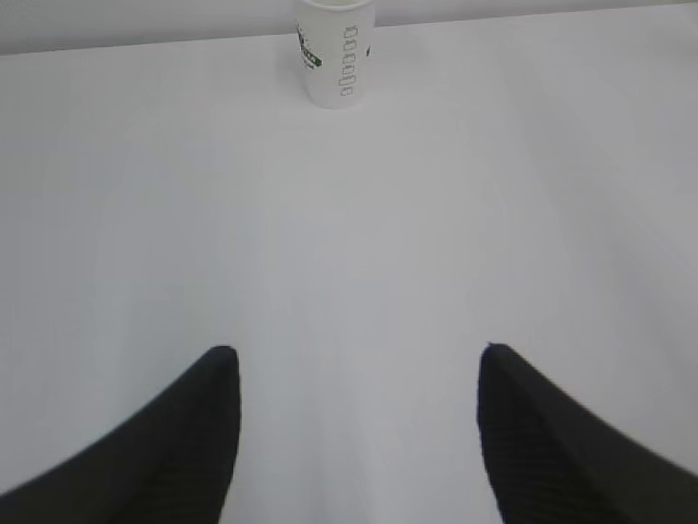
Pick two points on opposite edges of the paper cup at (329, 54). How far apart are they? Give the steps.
Actual span ≈ 6.3 cm
Edges: (302, 54), (369, 54)
Span in pixels = 369 - 302 = 67 px
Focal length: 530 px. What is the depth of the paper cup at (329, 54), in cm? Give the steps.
Distance = focal length × actual span / span in pixels = 530 × 6.3 / 67 = 49.8 cm
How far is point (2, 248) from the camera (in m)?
0.441
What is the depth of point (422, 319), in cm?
40.1
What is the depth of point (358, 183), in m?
0.486
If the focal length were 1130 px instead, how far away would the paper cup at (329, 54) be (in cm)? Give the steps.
Distance = focal length × actual span / span in pixels = 1130 × 6.3 / 67 = 106.3 cm
